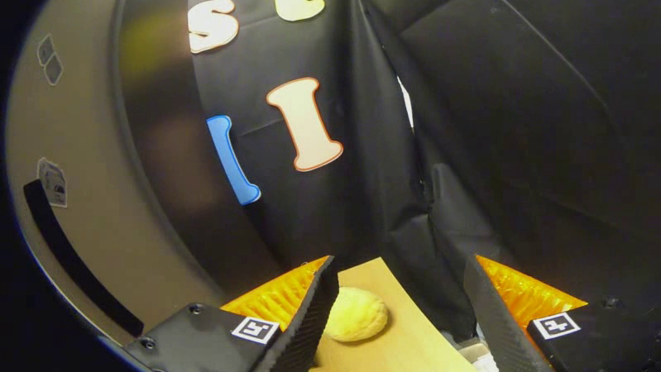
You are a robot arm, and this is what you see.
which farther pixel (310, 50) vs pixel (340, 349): Pixel (310, 50)
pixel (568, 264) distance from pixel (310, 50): 95.7 cm
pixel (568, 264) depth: 31.7 cm
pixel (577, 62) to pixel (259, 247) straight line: 72.5 cm
